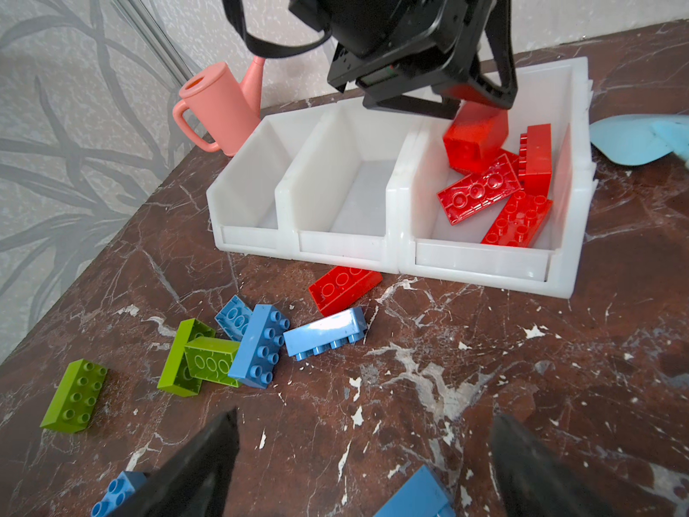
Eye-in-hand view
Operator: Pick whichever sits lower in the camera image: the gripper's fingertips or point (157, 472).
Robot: Point (157, 472).
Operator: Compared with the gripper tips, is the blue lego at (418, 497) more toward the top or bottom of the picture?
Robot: Bottom.
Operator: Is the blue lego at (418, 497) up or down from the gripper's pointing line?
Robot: Down.
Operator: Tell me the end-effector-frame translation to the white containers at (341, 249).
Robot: Left: 14 mm; down: 26 mm; forward: 185 mm.
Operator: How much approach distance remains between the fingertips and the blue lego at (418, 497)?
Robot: 24 mm.
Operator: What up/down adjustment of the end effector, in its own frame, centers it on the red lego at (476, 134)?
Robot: Up: 66 mm.
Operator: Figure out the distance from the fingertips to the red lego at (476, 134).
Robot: 236 mm.
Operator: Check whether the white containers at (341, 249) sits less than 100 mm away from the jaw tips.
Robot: No.
